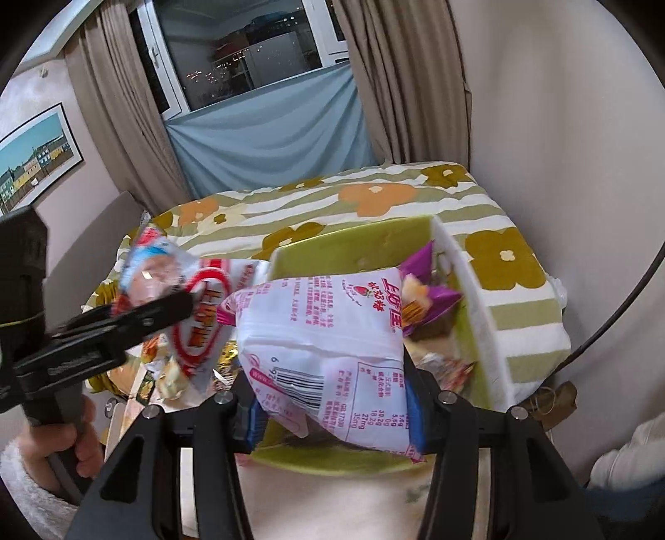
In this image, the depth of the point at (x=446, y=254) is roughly 321mm.
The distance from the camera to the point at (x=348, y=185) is 1013mm.
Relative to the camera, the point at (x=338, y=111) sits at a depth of 1182mm.
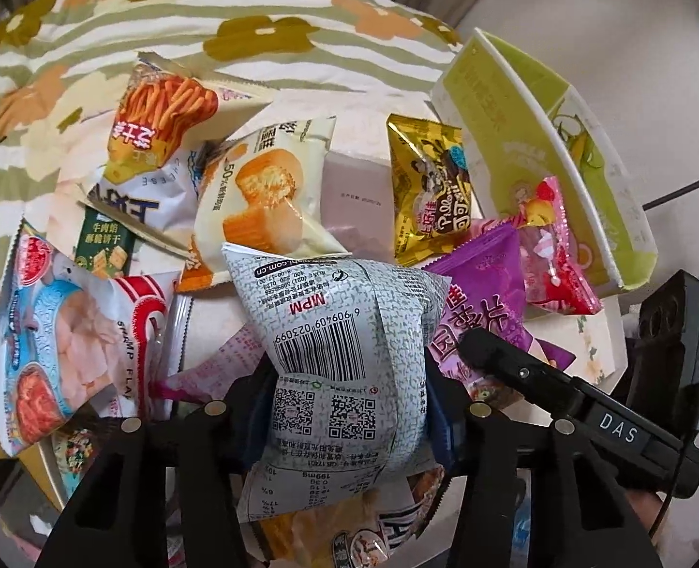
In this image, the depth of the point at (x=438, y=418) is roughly 79mm.
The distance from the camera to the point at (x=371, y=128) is 281mm.
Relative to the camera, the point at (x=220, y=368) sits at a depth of 135mm.
